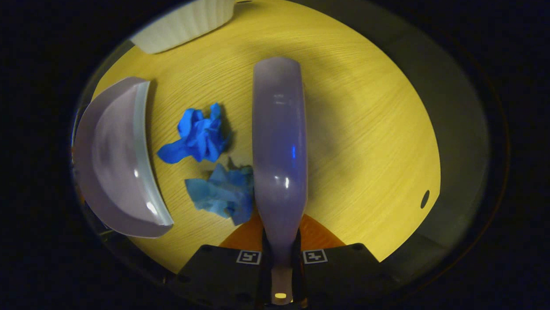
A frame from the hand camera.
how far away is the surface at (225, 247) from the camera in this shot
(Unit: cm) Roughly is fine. About 7 centimetres
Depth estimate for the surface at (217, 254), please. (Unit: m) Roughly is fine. About 0.06 metres
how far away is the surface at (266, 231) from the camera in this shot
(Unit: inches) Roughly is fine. About 4 inches
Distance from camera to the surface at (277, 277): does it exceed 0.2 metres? Nope
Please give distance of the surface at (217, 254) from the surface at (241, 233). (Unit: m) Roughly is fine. About 0.03 metres
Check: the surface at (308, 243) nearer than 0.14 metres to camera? Yep
